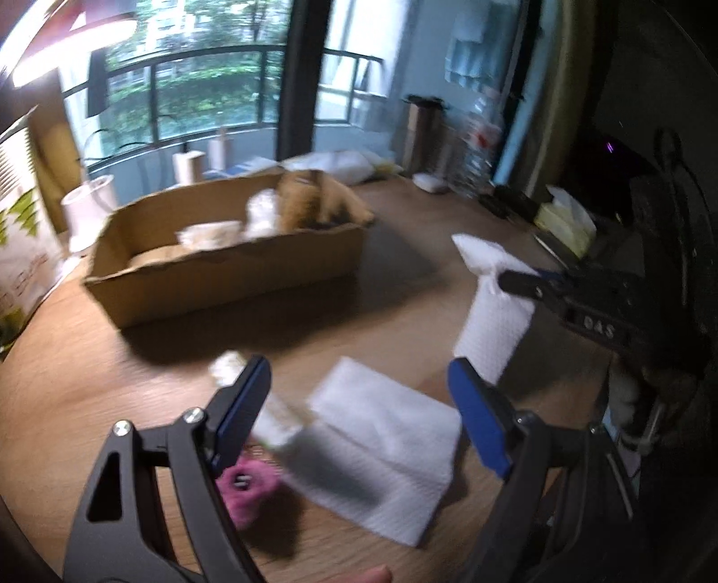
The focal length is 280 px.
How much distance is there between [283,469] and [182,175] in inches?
14.72

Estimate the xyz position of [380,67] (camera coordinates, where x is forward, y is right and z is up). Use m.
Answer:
(1.740, 0.204, 1.849)

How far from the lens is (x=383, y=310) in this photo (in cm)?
25.5

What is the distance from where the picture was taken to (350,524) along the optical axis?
0.122 metres

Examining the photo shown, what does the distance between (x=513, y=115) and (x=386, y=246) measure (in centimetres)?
98.6

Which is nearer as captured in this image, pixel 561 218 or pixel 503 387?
pixel 503 387

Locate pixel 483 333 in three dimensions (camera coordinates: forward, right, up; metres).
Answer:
(0.193, 0.097, -0.034)

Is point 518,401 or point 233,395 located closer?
point 233,395

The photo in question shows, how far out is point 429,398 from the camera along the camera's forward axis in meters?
0.188

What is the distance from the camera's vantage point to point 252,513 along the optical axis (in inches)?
4.08

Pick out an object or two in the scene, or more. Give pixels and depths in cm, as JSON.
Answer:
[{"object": "small printed pack", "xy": [278, 422], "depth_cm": 12.5}, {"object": "cardboard box", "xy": [224, 273], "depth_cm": 19.9}, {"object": "flat white cloth", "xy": [382, 448], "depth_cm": 15.4}, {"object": "tissue pack", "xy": [565, 220], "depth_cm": 40.0}, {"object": "brown plush", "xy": [313, 202], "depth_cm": 21.4}]

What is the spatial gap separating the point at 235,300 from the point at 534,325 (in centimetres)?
31.8

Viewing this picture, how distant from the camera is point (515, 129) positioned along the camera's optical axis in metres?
0.844

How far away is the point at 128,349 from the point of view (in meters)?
0.173

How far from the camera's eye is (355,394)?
0.185 metres

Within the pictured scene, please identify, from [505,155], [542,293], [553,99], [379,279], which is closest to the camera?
[542,293]

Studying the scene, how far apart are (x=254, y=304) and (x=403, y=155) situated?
416 millimetres

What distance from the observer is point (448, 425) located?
159 millimetres
